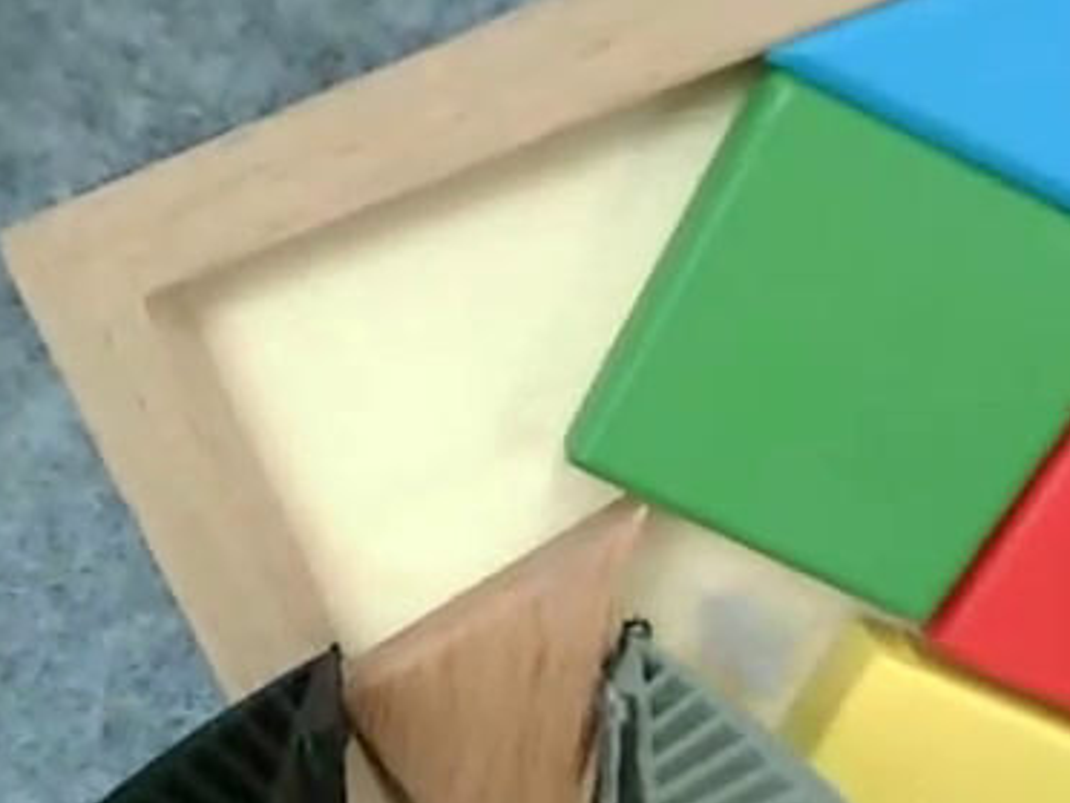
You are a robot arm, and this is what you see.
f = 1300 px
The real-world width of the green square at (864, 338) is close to 3.7 cm.
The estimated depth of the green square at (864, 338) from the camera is 10.7 cm.
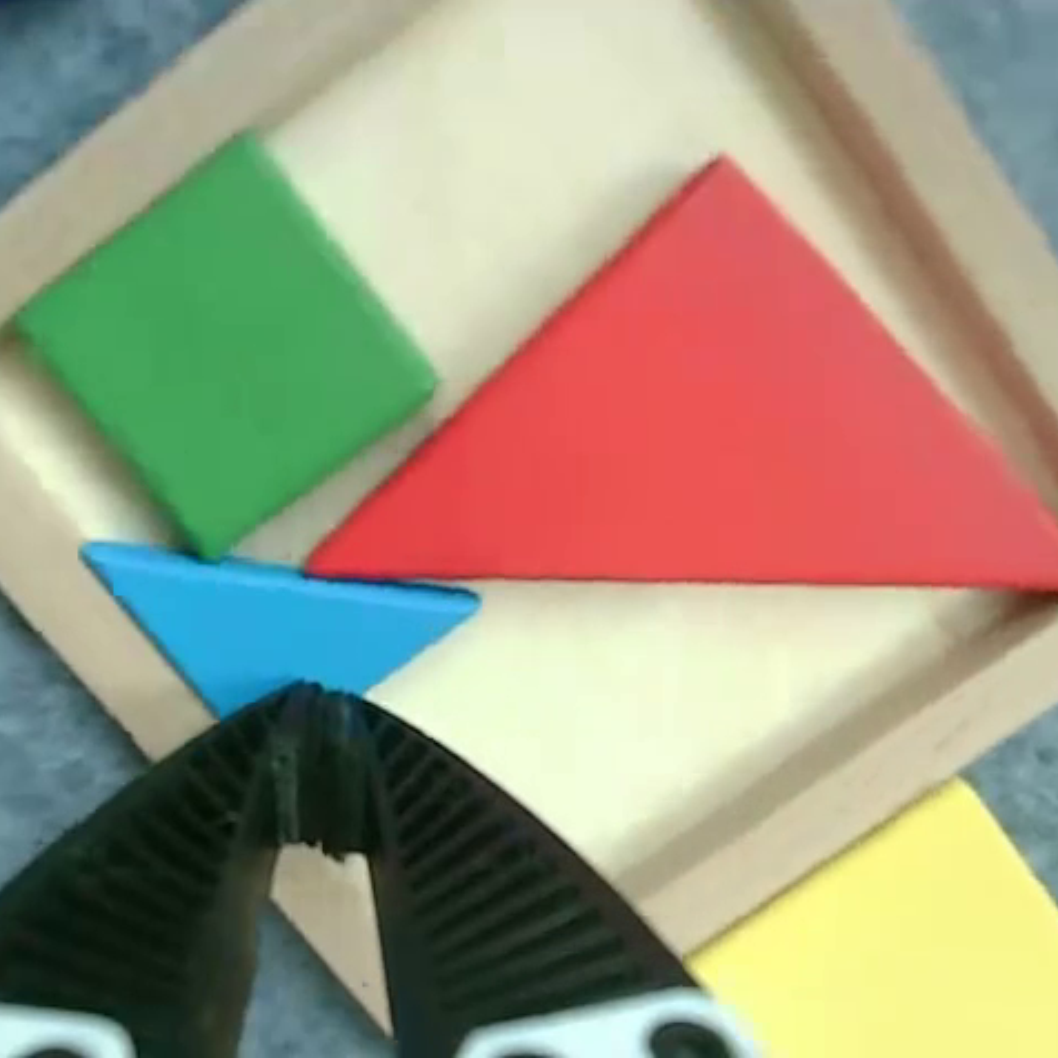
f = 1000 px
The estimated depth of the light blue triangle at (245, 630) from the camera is 12.2 cm.
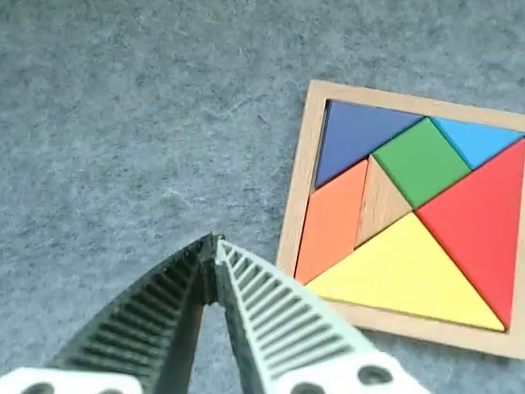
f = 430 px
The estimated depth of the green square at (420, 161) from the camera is 21.5 cm.
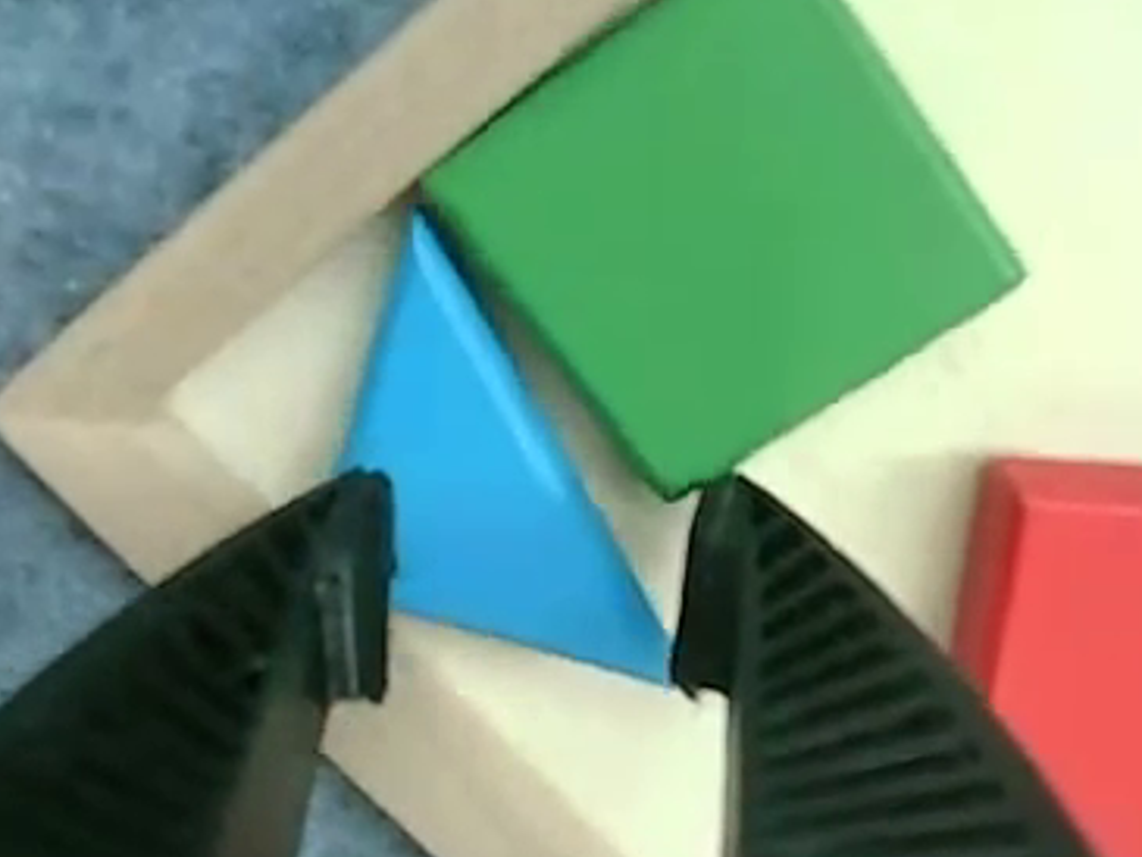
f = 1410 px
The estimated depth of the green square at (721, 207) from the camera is 11.3 cm.
